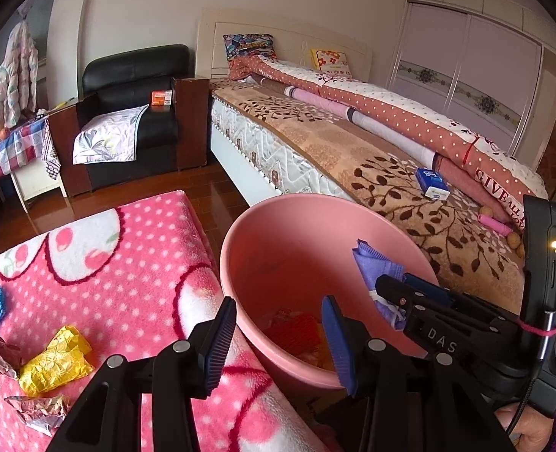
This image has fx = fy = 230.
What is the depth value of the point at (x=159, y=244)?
22.6 cm.
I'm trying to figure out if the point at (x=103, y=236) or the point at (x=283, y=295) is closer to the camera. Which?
The point at (x=103, y=236).
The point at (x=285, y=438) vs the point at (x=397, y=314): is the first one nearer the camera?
Yes.
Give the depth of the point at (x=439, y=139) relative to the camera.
42.8 cm.
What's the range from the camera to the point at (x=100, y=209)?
96.6 cm.
